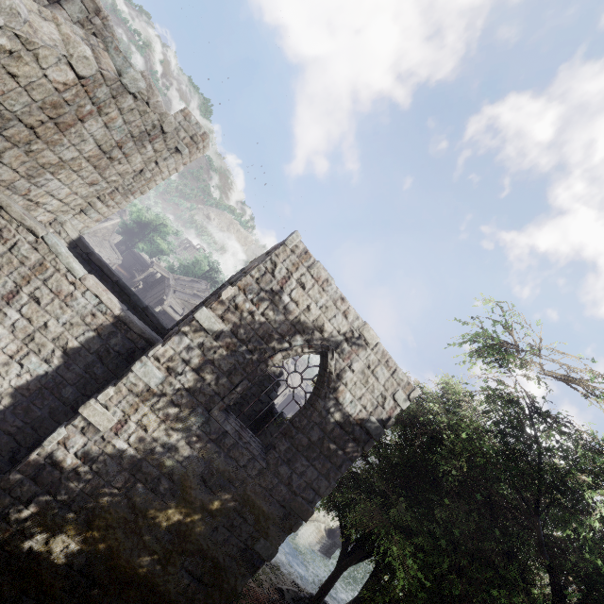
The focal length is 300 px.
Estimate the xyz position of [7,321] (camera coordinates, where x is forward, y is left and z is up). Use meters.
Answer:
(7.05, 6.88, -0.45)

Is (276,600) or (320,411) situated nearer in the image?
(320,411)

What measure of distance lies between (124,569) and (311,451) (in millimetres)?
4899

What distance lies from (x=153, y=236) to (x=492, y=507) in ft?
175

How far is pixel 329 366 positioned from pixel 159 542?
5707 millimetres

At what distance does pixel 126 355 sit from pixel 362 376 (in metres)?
6.35

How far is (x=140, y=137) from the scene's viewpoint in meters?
9.32

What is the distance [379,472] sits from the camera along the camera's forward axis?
1035 centimetres

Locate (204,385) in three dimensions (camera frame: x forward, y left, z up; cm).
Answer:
(723, 234, -200)

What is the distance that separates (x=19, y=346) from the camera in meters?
7.13

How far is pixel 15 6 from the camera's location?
458 cm

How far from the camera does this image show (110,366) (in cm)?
773

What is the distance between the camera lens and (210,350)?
23.8 feet

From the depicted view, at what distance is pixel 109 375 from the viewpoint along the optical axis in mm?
7727

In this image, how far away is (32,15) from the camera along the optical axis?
17.0 feet

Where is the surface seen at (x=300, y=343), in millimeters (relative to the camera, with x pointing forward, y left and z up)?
(7953, 37, -1081)

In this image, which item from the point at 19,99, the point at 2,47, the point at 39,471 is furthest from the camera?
the point at 39,471

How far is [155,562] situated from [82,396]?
424 centimetres

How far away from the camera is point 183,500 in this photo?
7.15 m

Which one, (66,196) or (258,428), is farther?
(258,428)

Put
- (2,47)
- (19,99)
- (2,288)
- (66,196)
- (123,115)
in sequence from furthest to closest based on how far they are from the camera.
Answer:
(66,196) → (123,115) → (2,288) → (19,99) → (2,47)

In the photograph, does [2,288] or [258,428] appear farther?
[258,428]

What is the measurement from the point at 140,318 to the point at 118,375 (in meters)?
3.41
